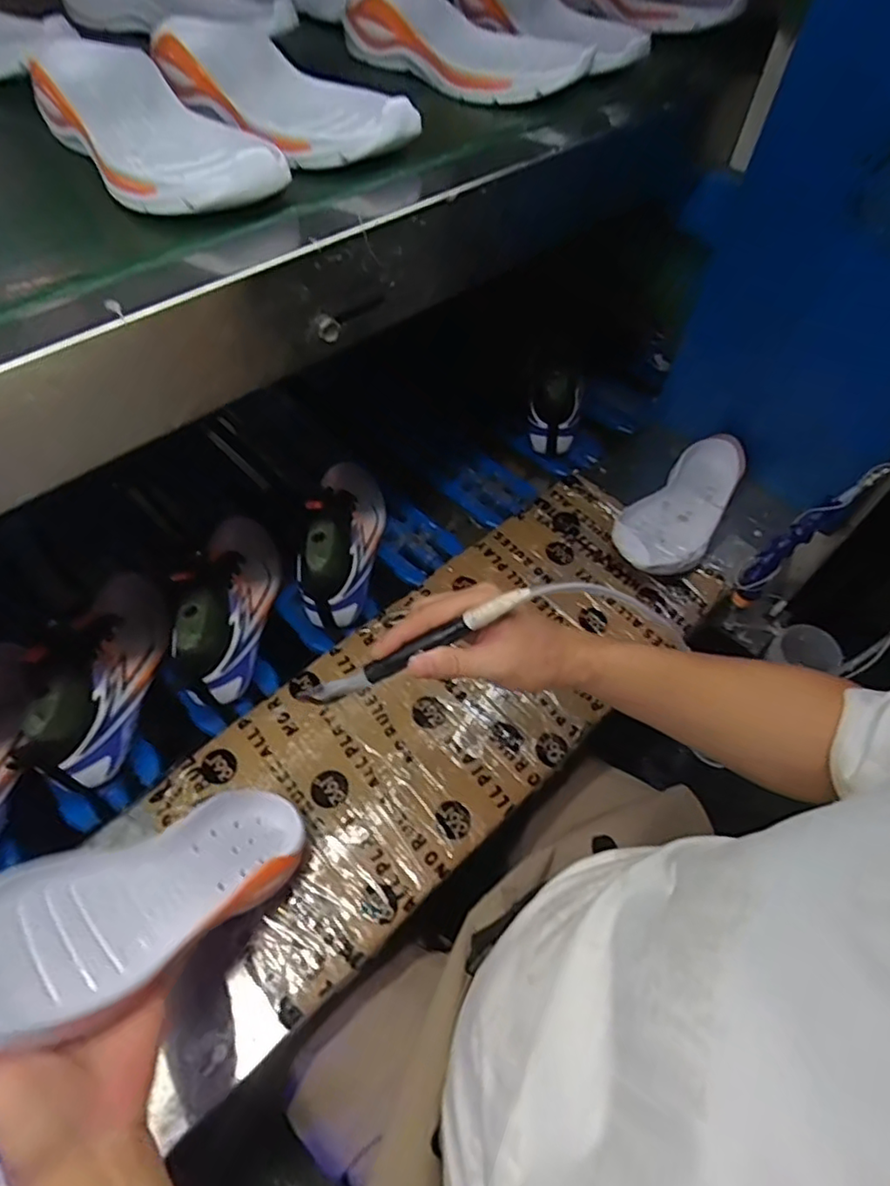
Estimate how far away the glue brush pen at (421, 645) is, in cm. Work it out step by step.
Edge pixels: (312, 702), (535, 591)
Actual span across the line of sight ~ 17.1 cm
Apparent span = sqrt((535 - 312)**2 + (702 - 591)**2) = 249 px
Focal length ~ 610 px
Distance = focal length * actual span / apparent span = 610 * 17.1 / 249 = 41.9 cm
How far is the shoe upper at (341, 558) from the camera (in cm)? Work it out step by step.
Edge pixels: (357, 464), (318, 628)
Actual span across the line of sight ~ 19.6 cm
Apparent span = sqrt((357 - 318)**2 + (628 - 464)**2) = 169 px
Distance = focal length * actual span / apparent span = 610 * 19.6 / 169 = 70.7 cm
